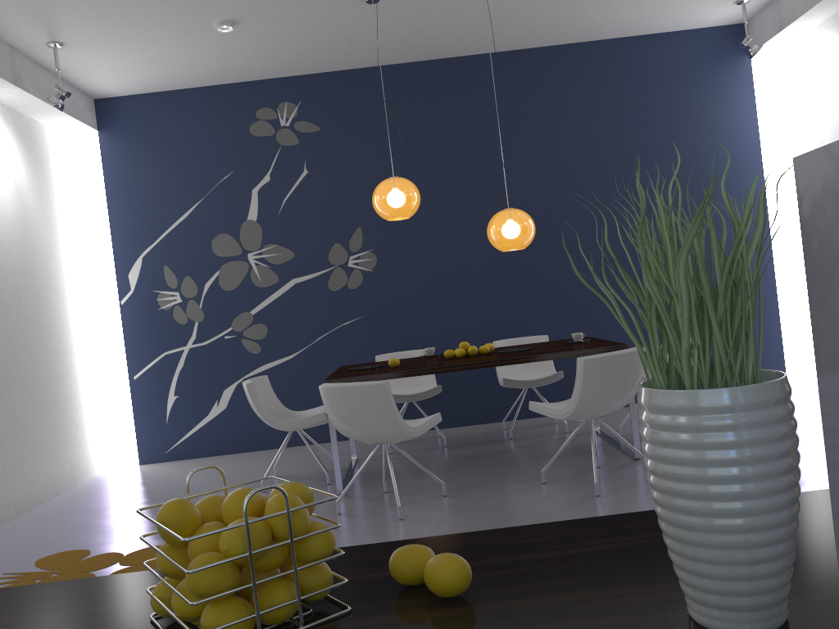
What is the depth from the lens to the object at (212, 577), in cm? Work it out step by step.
Edges: (185, 576), (240, 576)
True size across the view ~ 6.0 cm
Apparent size = 240 - 185 = 55 px
Focal length ~ 730 px
Distance = focal length * true size / apparent size = 730 * 6.0 / 55 = 79.6 cm
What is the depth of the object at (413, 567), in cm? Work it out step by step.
Edges: (390, 556), (433, 556)
True size across the view ~ 5.5 cm
Apparent size = 433 - 390 = 43 px
Distance = focal length * true size / apparent size = 730 * 5.5 / 43 = 93.4 cm
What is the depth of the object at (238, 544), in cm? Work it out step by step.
Edges: (219, 541), (271, 541)
True size across the view ~ 6.0 cm
Apparent size = 271 - 219 = 52 px
Distance = focal length * true size / apparent size = 730 * 6.0 / 52 = 84.2 cm
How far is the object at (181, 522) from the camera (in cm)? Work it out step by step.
Edges: (178, 498), (178, 547)
True size across the view ~ 6.0 cm
Apparent size = 547 - 498 = 49 px
Distance = focal length * true size / apparent size = 730 * 6.0 / 49 = 89.4 cm
